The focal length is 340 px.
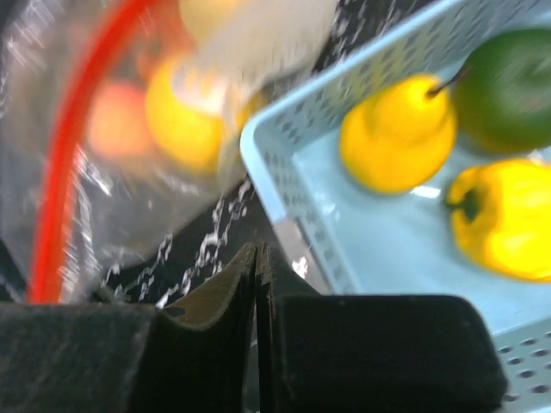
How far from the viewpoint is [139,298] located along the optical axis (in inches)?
12.88

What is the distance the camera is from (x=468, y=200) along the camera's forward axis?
0.686ft

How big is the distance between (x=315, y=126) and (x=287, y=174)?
0.042 metres

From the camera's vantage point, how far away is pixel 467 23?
205 mm

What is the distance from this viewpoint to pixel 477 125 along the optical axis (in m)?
0.208

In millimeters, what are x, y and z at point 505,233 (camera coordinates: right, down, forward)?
(123, 13, 180)

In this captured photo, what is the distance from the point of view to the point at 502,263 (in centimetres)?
18.3

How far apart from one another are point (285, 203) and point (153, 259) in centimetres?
17.6

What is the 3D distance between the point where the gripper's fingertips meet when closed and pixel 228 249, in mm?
157

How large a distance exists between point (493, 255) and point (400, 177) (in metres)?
0.068

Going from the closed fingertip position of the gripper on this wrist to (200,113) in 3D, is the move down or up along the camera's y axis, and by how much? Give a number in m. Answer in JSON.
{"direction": "up", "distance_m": 0.077}

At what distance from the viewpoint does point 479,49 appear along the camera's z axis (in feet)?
0.687

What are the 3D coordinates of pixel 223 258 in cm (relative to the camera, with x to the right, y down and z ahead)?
(-4.7, 4.4, 30.3)

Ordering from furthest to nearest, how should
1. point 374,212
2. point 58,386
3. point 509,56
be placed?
point 374,212 → point 509,56 → point 58,386

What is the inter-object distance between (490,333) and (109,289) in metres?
0.365

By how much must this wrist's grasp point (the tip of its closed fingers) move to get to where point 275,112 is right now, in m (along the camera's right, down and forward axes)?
(0.007, -0.076, 0.056)

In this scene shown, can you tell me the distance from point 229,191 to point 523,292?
23.7 centimetres

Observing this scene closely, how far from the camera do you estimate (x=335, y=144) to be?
27.6 cm

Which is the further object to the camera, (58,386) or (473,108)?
(473,108)

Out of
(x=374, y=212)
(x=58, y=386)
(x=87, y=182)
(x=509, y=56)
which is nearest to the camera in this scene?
(x=58, y=386)

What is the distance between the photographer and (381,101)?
192mm

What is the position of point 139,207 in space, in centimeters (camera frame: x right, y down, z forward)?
(-13.4, -0.2, 33.0)

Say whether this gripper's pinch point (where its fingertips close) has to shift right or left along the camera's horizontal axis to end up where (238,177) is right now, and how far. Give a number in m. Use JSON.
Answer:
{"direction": "left", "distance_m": 0.024}

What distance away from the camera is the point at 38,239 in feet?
1.209

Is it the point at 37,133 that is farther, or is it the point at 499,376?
the point at 37,133

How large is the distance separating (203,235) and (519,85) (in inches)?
10.00

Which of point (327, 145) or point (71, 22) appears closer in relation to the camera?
point (327, 145)
